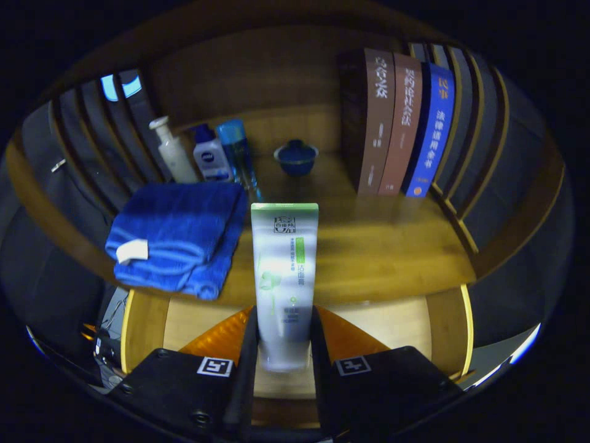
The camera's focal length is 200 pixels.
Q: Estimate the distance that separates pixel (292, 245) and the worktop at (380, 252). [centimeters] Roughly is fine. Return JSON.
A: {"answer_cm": 15}
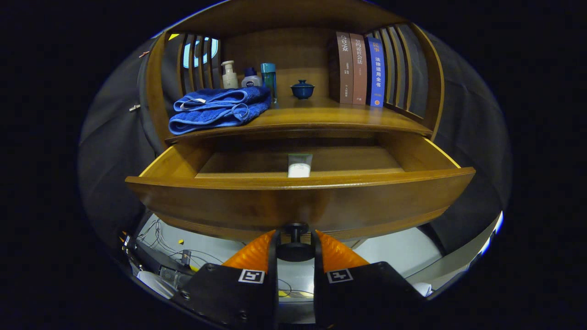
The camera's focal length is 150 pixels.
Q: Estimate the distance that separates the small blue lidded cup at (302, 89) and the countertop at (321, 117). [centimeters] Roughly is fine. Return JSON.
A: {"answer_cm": 20}
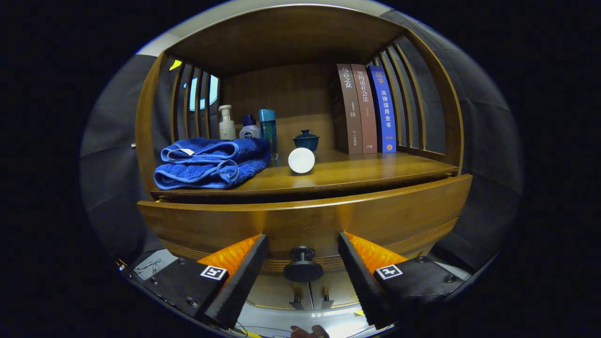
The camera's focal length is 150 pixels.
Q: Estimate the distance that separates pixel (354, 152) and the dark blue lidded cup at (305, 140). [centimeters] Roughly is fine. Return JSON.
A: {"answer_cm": 12}
